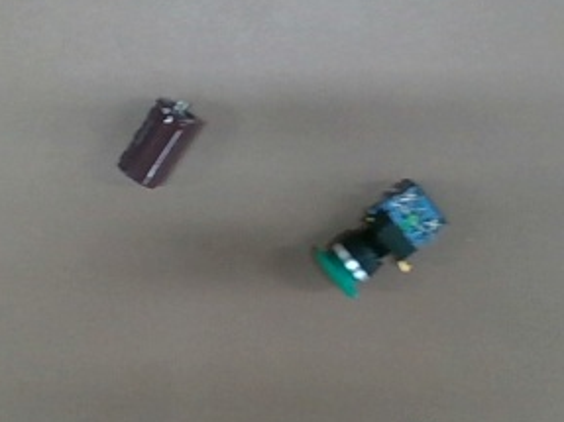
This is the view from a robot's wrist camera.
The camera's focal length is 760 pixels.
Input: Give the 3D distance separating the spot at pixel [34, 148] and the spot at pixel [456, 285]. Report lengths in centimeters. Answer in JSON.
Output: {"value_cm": 29}
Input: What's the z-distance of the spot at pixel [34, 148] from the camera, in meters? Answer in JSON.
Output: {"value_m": 0.49}
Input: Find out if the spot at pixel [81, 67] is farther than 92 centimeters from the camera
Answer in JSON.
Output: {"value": false}
